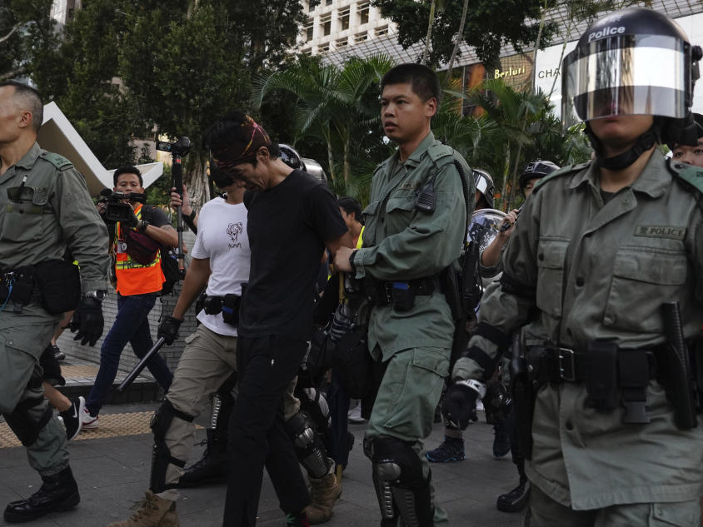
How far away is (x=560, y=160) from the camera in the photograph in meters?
17.1

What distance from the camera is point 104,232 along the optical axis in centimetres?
404

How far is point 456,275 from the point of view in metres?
3.34

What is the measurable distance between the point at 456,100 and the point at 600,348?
14420 millimetres

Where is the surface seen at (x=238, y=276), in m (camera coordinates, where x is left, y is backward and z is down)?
(0.63, -4.08, 0.07)

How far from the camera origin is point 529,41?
20.9 m

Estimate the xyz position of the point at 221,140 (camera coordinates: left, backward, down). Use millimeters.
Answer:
(588, -3334, -560)

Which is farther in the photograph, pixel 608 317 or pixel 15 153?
pixel 15 153

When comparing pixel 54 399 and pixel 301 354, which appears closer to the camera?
pixel 301 354

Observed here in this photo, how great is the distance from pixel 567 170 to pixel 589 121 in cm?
20

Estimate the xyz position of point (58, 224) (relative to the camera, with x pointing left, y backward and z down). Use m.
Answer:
(1.58, -3.96, -0.21)

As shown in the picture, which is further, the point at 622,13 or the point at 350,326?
the point at 350,326

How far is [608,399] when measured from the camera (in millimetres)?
1952

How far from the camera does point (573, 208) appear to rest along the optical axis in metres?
2.23

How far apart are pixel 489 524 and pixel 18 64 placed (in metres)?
30.8

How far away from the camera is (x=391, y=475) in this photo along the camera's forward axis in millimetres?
2943

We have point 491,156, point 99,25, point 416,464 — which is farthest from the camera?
point 99,25

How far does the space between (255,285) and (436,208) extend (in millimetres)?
906

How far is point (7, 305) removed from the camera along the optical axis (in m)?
3.70

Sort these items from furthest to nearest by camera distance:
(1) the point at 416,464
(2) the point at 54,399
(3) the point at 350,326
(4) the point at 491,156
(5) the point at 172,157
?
(4) the point at 491,156, (5) the point at 172,157, (2) the point at 54,399, (3) the point at 350,326, (1) the point at 416,464

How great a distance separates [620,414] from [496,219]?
348 centimetres

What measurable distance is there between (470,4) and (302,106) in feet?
19.4

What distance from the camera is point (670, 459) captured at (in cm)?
193
